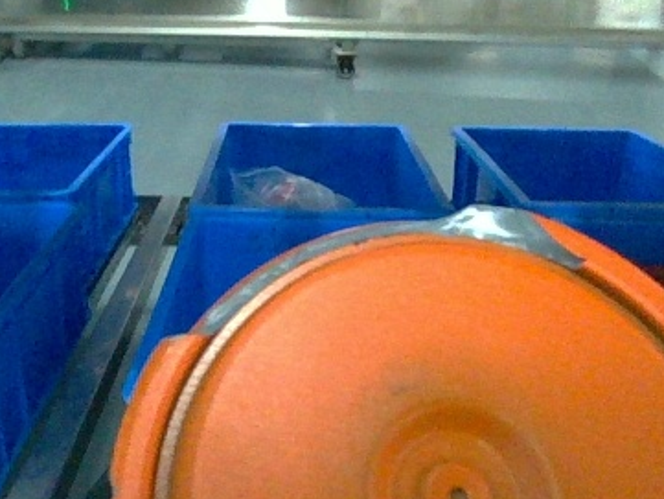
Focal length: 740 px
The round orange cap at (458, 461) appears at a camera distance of 78 millimeters.
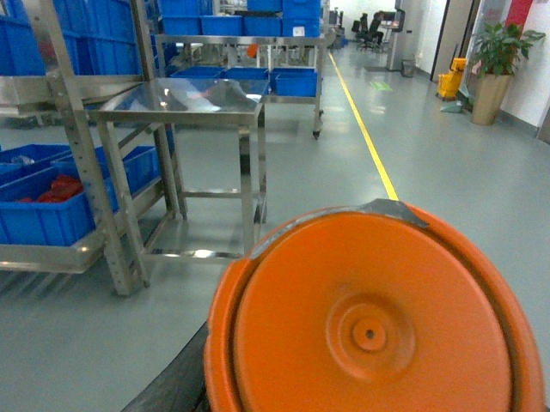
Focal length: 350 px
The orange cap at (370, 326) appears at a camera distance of 78 millimeters.
